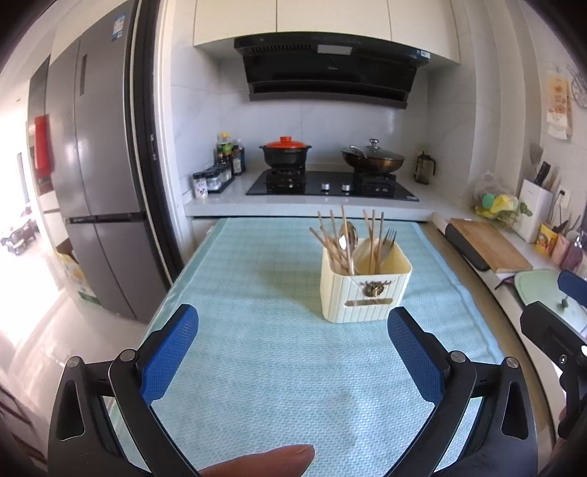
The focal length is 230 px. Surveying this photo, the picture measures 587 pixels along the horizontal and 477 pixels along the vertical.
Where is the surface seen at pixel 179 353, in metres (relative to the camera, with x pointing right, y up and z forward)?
(-0.052, -0.051, 0.086)

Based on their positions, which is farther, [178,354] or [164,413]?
[164,413]

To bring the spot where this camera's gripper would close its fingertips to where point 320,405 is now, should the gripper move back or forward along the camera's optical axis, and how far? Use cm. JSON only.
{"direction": "forward", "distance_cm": 15.1}

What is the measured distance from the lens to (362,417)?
25.4 centimetres

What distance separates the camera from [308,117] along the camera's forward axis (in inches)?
45.60

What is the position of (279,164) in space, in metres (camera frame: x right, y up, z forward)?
(-0.058, 0.360, 0.999)

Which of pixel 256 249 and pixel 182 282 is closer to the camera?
pixel 182 282

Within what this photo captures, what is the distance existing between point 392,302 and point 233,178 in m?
1.028

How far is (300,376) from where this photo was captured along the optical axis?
331mm

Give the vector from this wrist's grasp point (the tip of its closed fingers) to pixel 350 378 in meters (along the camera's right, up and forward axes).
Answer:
(0.098, -0.191, 0.189)

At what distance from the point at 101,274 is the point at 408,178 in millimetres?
2003

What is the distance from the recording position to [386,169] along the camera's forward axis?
920mm

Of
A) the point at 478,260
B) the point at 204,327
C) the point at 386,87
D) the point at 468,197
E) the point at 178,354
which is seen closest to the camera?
the point at 178,354

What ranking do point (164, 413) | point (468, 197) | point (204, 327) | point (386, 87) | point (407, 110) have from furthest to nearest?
point (407, 110), point (386, 87), point (468, 197), point (204, 327), point (164, 413)

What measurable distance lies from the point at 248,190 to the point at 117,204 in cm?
62.7

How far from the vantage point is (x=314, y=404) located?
283mm

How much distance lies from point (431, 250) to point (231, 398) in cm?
69.8

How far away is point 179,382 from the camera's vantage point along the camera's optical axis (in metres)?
0.302

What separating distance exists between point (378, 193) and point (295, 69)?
2.427ft

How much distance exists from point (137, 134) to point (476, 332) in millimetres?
1182

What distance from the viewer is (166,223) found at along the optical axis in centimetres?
81.2

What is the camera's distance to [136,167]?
27.62 inches

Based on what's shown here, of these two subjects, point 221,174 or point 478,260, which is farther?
point 221,174

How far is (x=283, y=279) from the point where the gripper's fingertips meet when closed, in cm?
42.3

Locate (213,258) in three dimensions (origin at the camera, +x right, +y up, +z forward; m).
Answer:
(-0.225, -0.046, 0.624)

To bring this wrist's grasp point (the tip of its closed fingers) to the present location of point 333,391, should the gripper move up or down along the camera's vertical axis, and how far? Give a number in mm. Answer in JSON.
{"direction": "down", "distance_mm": 203}

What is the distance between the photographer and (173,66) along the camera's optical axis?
1.882ft
